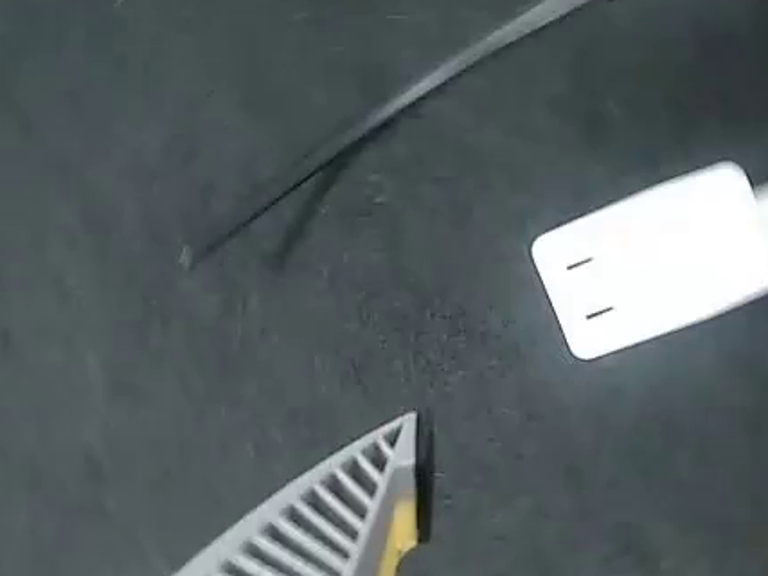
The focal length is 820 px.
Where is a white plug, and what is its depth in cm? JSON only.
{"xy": [680, 252], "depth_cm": 17.6}
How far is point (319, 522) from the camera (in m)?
0.101
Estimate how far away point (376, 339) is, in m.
0.225
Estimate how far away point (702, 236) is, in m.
0.174
